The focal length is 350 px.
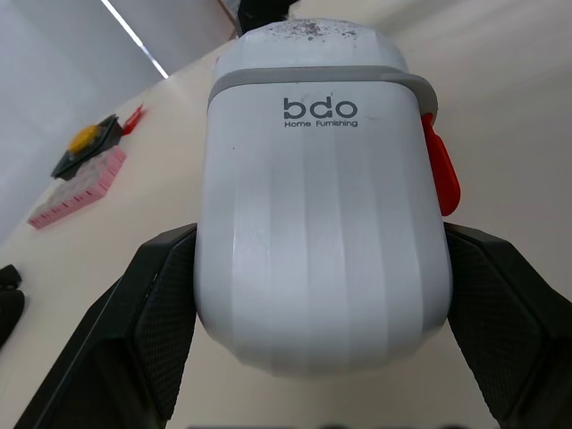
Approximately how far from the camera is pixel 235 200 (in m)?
0.081

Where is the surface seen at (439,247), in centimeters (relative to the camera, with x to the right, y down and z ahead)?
(3.4, 0.7, 7.8)

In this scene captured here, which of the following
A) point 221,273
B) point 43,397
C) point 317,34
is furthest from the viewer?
point 317,34

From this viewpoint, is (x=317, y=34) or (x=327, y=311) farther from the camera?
(x=317, y=34)

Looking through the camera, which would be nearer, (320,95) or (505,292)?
(505,292)

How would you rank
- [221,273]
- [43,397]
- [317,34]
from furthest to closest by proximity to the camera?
[317,34]
[221,273]
[43,397]

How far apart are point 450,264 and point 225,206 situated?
0.175 ft

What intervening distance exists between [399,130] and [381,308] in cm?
4.5

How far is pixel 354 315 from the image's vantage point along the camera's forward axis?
0.228ft

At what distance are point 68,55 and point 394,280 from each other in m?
1.035

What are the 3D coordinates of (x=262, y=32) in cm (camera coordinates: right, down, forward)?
(-0.8, -5.7, 11.0)

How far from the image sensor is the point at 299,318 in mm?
70

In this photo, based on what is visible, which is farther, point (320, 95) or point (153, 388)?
point (320, 95)

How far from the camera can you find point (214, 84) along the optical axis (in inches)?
4.03

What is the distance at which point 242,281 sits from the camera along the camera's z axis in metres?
0.073

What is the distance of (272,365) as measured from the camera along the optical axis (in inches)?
2.90

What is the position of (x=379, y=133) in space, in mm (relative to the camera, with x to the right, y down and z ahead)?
(23, -20, 86)

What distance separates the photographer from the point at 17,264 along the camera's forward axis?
1.518ft

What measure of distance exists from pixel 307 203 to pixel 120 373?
0.159 ft

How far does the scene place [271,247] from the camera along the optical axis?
0.075 m

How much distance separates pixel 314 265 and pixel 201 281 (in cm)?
2.6

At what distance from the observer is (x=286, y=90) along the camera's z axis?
9.4 cm

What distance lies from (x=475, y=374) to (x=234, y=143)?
0.257ft
